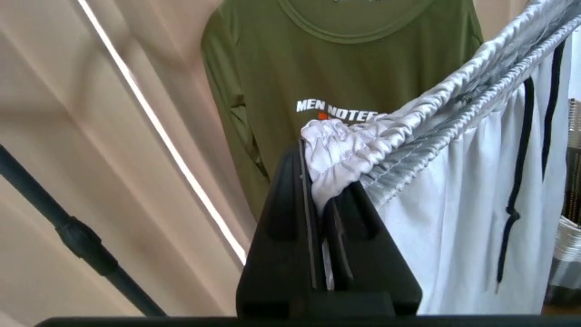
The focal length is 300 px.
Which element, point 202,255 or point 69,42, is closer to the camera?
point 69,42

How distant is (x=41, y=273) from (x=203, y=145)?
38.8 centimetres

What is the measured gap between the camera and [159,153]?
0.565 m

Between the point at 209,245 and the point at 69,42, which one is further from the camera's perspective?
the point at 209,245

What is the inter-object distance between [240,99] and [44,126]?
33.2 cm

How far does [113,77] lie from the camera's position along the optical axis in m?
0.480

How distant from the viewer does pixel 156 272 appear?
68.7cm

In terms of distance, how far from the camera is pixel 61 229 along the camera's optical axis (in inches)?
14.80

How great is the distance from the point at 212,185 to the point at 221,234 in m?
0.141

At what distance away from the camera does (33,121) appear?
0.478 metres

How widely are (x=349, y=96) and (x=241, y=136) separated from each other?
0.246 metres

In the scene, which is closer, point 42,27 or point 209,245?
point 42,27

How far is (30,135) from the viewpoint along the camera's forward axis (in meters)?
0.477

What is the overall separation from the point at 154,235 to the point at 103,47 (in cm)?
41.4

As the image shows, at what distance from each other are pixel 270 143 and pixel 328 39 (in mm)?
236

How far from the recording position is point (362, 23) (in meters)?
0.414

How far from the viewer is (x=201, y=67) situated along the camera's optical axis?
0.598 m

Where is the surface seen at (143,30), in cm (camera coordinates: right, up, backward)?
(-24.0, 21.7, -49.3)

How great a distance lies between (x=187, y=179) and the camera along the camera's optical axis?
2.011 ft

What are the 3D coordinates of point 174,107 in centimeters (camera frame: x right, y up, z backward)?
(-20.3, 9.5, -53.3)

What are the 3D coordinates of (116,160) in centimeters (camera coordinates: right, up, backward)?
(-33.6, 0.1, -58.0)
